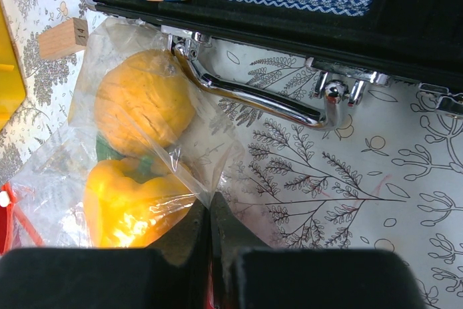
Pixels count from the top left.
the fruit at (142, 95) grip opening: 6.7 centimetres
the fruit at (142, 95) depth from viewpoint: 17.2 centimetres
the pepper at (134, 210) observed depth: 15.4 centimetres
